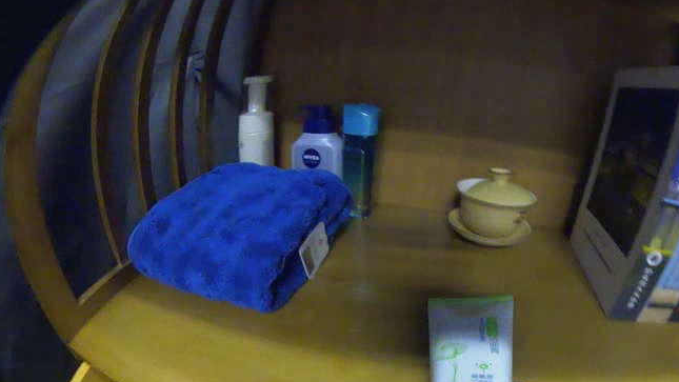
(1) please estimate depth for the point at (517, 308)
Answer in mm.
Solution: 238 mm.
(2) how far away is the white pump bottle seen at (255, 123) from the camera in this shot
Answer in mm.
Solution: 439 mm.
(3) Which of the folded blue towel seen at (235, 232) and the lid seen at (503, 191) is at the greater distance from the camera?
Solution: The lid.
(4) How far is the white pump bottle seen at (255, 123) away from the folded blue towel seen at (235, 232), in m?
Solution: 0.210 m.
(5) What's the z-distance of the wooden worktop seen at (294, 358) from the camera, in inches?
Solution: 8.2 in.
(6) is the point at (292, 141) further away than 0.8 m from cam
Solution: No.
